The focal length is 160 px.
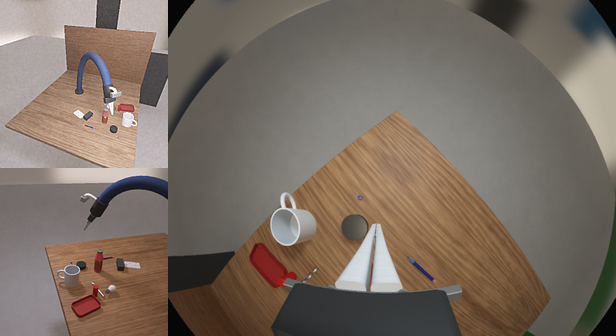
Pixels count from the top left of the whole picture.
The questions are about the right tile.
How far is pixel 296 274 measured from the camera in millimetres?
280

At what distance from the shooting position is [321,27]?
1.66 metres

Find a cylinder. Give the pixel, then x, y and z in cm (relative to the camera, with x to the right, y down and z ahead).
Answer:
(354,227), at (-7.5, 11.9, 30.3)

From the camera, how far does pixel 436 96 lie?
1.25 meters

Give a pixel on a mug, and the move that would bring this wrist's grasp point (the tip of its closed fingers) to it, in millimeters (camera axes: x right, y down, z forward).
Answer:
(289, 223), offset (-226, 76, 167)

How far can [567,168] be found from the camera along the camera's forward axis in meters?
1.15

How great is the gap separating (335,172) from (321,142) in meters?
0.86

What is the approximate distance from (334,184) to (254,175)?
1.21m

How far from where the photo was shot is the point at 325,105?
1186mm

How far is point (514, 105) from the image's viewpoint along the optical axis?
1.32 m

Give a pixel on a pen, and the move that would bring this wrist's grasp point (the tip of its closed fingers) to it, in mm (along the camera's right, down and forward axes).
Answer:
(422, 270), offset (80, 167, 153)

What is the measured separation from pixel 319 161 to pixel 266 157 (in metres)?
0.53

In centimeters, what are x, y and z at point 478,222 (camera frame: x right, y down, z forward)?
(21.1, 13.1, 33.5)

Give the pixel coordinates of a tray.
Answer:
[267,265]

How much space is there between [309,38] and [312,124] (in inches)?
64.93

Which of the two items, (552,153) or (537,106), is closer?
(552,153)

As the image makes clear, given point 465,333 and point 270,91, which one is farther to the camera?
point 270,91

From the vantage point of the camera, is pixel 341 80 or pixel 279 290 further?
pixel 341 80

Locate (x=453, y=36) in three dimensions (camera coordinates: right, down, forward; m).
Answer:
(0.884, -1.904, 1.652)

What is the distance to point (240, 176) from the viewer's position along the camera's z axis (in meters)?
0.98

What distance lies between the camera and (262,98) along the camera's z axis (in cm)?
121.9
